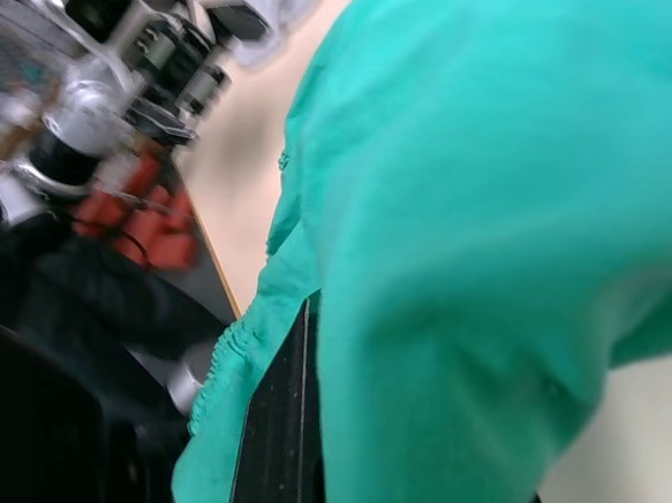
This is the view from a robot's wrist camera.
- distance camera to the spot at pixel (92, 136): 37 centimetres
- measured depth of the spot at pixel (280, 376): 7 centimetres
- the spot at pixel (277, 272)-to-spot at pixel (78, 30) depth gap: 13 centimetres
